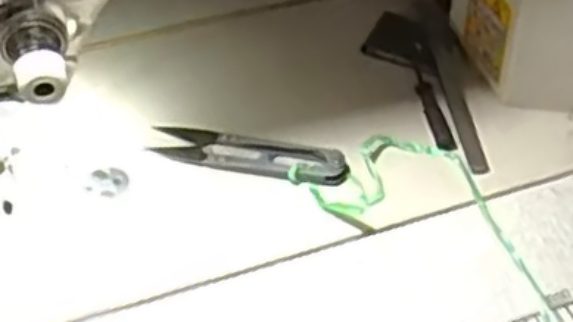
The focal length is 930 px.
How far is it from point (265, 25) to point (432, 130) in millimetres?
124

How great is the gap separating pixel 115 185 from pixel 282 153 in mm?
81

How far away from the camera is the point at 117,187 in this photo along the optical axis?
1.507 feet

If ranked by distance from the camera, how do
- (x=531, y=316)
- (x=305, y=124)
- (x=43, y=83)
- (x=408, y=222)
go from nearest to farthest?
1. (x=43, y=83)
2. (x=531, y=316)
3. (x=408, y=222)
4. (x=305, y=124)

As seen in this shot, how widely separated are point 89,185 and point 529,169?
8.49 inches

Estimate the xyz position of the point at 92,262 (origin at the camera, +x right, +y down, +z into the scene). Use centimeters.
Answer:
(-8.7, 4.5, 43.6)

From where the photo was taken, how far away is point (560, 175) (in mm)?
454

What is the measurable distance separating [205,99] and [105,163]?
0.07 metres

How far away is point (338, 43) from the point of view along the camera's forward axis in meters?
0.52

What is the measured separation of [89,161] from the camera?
46.7 cm

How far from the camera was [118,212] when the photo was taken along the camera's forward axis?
0.45m

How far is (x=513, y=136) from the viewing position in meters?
0.47

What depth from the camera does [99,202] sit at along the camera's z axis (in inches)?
17.87

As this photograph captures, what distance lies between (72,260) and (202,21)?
0.17m

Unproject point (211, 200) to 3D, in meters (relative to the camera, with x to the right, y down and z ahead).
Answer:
(-0.035, 0.019, 0.452)

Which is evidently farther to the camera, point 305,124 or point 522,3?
point 305,124

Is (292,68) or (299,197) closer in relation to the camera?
(299,197)

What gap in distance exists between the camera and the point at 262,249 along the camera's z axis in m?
0.43

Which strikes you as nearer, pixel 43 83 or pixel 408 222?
pixel 43 83

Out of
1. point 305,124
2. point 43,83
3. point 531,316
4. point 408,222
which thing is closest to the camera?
point 43,83

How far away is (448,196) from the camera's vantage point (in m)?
0.45

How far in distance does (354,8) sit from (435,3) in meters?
0.05

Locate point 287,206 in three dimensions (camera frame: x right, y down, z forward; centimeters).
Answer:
(0.1, 2.2, 44.6)
